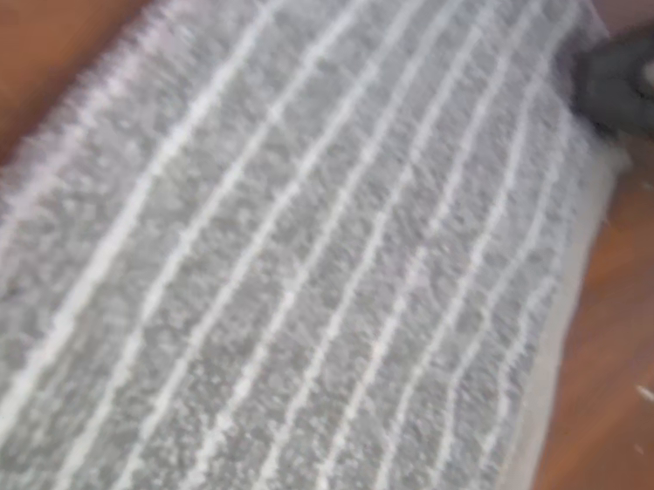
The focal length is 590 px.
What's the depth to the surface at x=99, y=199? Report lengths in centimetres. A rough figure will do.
Approximately 10 cm.
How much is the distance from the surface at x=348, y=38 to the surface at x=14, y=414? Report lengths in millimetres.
Around 111 mm, point to point.
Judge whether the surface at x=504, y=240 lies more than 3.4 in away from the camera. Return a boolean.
True
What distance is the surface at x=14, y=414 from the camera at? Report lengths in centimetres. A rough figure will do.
It's 8 cm away.
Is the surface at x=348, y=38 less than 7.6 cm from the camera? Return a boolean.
False
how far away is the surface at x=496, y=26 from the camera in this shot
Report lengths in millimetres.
199 mm or so.
